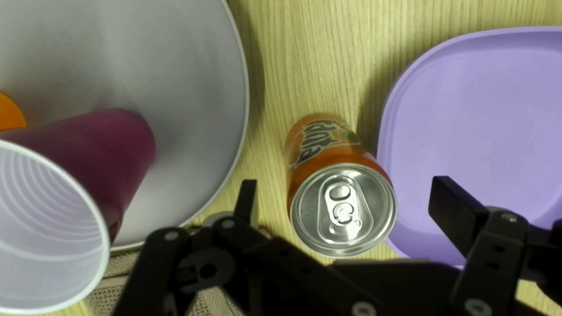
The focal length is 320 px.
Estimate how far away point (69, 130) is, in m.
0.164
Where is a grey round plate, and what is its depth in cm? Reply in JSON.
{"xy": [143, 56], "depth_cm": 22.8}
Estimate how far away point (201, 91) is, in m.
0.236
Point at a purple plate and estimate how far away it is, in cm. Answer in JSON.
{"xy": [471, 125], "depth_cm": 25.0}
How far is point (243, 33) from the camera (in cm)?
22.8
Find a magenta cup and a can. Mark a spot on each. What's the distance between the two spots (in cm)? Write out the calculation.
Magenta cup: pixel (77, 160), depth ≈ 14.1 cm
Can: pixel (340, 196), depth ≈ 15.8 cm
Difference across the image ≈ 12.0 cm
Depth difference = 15.8 - 14.1 = 1.7 cm
Distance = √(difference across the image² + depth difference²) = √(12.0² + 1.7²) = 12.1 cm
